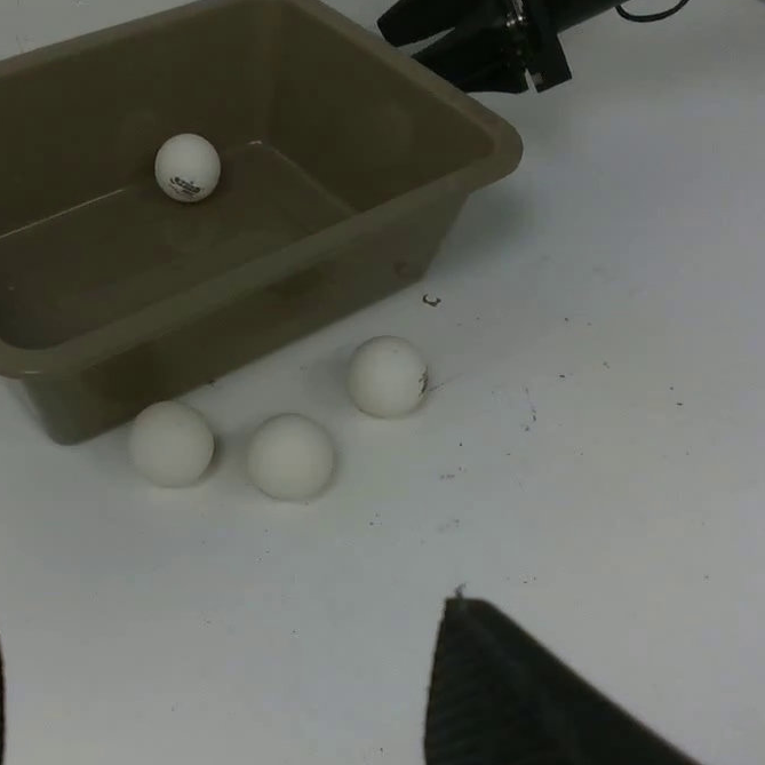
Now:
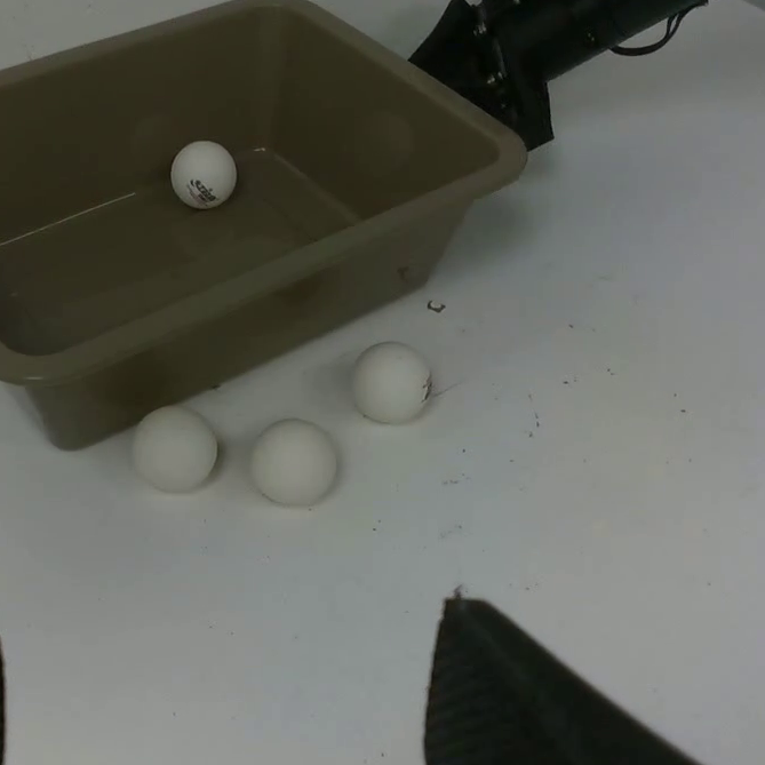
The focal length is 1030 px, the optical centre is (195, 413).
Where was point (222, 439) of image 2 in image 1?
[218, 434]
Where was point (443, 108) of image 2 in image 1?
[439, 100]
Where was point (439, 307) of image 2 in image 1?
[435, 300]
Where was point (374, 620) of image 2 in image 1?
[372, 615]
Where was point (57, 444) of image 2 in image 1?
[54, 438]
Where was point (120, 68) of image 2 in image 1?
[115, 61]
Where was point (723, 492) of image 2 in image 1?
[719, 485]
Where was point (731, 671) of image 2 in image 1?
[728, 664]
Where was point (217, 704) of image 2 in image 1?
[216, 700]
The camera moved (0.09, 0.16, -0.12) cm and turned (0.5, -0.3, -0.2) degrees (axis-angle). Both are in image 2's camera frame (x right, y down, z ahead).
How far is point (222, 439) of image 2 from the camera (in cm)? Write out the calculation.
In image 1: (218, 434)
Lens distortion: small
Without the rotation = (218, 434) rotated by (-0.5, 0.3, 0.2) degrees = (223, 443)
Shift in y = 443 − 439 = 4 px, too small to triangulate
Depth ≈ 52.4 cm
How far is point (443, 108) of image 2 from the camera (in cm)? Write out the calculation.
In image 1: (439, 100)
Lens distortion: small
Without the rotation = (439, 100) rotated by (-0.5, 0.3, 0.2) degrees = (445, 110)
Shift in x = 445 − 443 = 2 px, too small to triangulate
Depth ≈ 55.7 cm
